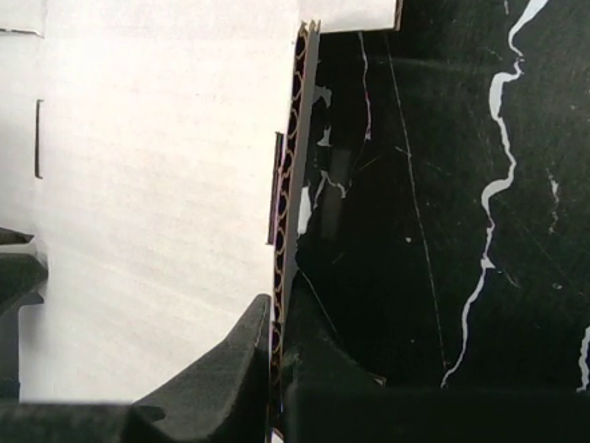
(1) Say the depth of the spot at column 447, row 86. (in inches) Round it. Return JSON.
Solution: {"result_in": 5}
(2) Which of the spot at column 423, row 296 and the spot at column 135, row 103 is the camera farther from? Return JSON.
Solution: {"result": "spot at column 135, row 103"}
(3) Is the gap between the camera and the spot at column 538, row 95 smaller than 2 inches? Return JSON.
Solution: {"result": false}
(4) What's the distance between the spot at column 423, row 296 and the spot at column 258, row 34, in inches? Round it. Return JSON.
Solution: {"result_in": 3}
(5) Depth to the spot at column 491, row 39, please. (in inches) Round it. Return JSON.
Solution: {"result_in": 5}
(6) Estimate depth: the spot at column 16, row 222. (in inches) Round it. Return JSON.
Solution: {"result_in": 9}
